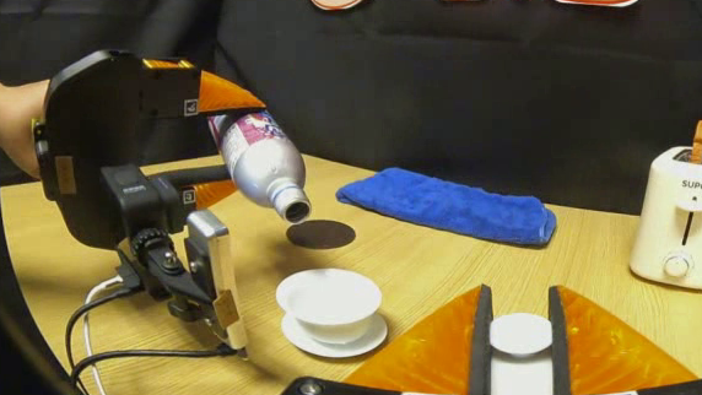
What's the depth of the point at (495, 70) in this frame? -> 57.5 centimetres
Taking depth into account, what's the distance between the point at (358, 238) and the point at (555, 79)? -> 39.7 centimetres
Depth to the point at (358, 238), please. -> 54.7 centimetres
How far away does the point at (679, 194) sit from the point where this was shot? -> 27.7 centimetres
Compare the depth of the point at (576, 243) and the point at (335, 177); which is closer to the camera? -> the point at (576, 243)
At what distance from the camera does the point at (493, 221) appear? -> 53.0 centimetres
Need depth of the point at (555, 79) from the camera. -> 50.6 centimetres
